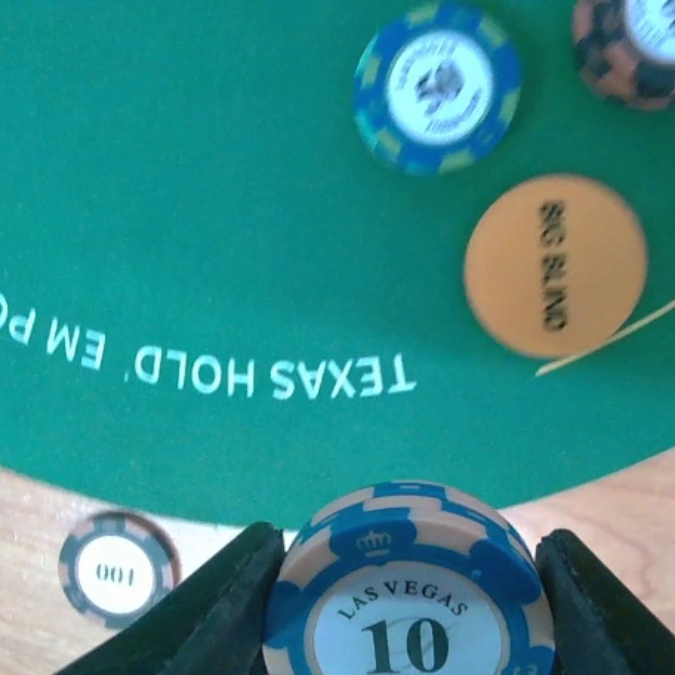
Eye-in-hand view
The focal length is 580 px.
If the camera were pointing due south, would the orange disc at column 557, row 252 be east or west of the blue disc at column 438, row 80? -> west
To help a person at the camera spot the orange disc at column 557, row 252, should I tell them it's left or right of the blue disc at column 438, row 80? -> right
